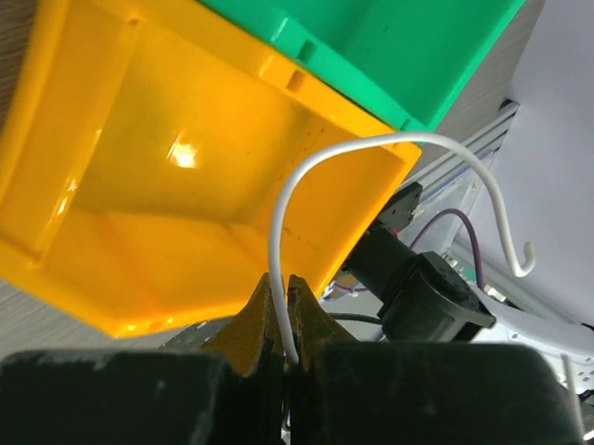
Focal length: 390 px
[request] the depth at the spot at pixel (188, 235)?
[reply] Close to 0.226 meters.
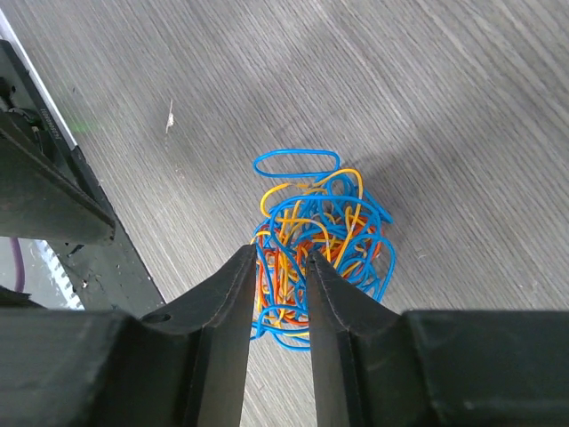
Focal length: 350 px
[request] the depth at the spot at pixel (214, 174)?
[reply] Close to 0.234 meters.
